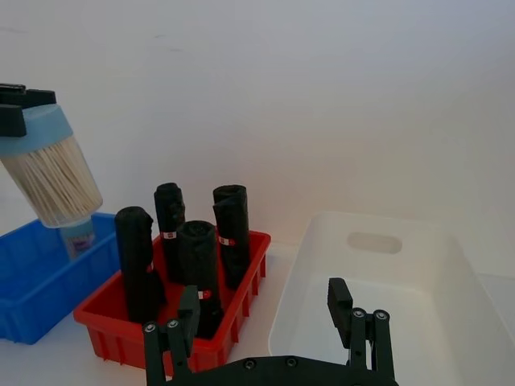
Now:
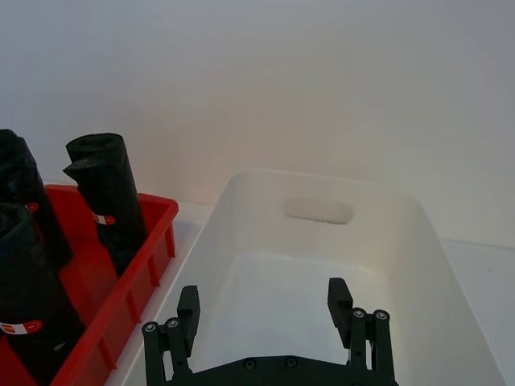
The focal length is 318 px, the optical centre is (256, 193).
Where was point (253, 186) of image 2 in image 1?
[326, 224]
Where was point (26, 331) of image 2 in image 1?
[202, 297]
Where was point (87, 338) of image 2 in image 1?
[231, 308]
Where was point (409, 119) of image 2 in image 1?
[440, 177]
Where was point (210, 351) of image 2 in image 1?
[300, 336]
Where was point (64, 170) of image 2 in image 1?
[213, 206]
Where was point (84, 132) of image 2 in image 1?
[197, 187]
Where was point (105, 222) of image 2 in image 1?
[228, 243]
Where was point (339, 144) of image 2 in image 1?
[387, 195]
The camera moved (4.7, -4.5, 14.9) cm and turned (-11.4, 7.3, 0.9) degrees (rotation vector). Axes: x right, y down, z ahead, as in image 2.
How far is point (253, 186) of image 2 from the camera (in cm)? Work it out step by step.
Match in image 1: (326, 224)
Lens distortion: small
Without the rotation = (326, 224) rotated by (11.4, -7.3, -0.9) degrees = (284, 160)
Disparity in x = 284 − 253 = 31 px
Pixels from centre = 284 − 256 = 28 px
Depth = (focal length × move right − pixels from centre × move ahead) / disparity = (318 × 4.7 − 28 × 14.9) / 31 = (1494.6 − 417.2) / 31 = 1077.4 / 31 = 34.8 cm
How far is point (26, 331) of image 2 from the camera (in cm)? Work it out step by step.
Match in image 1: (202, 297)
Lens distortion: small
Without the rotation = (202, 297) rotated by (11.4, -7.3, -0.9) degrees = (164, 233)
Disparity in x = 164 − 26 = 138 px
Pixels from centre = 164 − 256 = -92 px
Depth = (focal length × move right − pixels from centre × move ahead) / disparity = (318 × 4.7 − (-92) × 14.9) / 138 = (1494.6 − (-1370.8)) / 138 = 2865.4 / 138 = 20.8 cm
